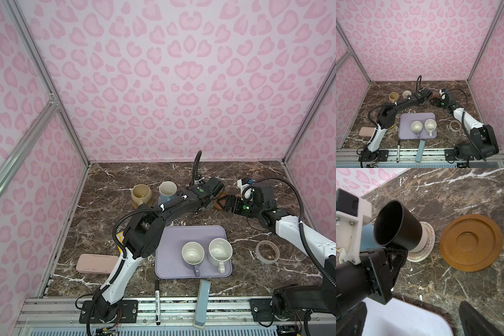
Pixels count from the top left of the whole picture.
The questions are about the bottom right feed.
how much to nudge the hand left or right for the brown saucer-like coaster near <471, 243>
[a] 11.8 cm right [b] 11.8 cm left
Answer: a
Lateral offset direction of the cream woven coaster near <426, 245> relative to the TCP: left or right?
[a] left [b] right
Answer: b
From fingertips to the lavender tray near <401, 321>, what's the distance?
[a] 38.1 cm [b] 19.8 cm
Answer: b
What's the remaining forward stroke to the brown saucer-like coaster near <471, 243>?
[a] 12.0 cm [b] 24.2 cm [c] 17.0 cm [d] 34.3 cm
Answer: a
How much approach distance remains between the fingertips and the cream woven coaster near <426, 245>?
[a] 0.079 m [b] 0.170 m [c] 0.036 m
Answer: b
